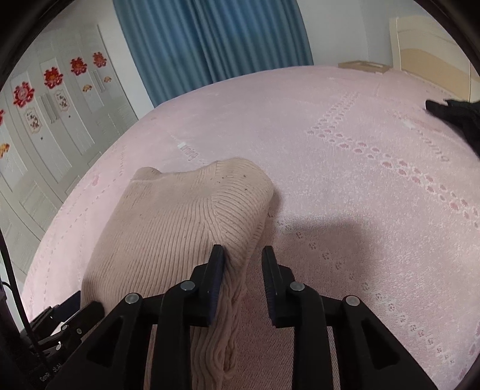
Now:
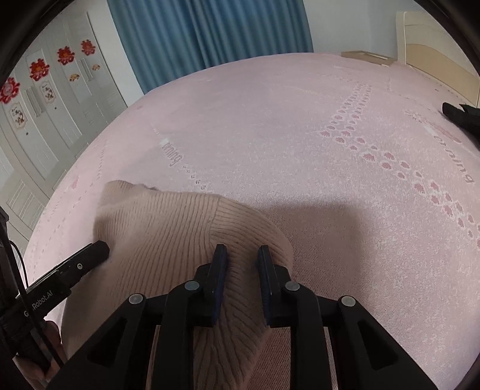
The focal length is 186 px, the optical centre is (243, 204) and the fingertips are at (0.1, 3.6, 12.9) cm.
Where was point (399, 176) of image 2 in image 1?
[368, 157]
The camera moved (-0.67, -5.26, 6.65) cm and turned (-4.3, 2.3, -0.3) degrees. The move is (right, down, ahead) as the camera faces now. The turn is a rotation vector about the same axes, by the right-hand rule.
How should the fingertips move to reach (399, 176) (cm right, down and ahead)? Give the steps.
In image 1: (368, 157)
Lens distortion: too large to triangulate
Depth ≈ 16.1 cm
Right of the camera ≈ 18.5 cm
Down from the camera ≈ -3.3 cm
From the fingertips = (right, down, depth) - fingertips = (18.5, -3.3, 16.1) - (0.1, 3.6, 12.9) = (18.4, -6.9, 3.2) cm
Between the fingers? no
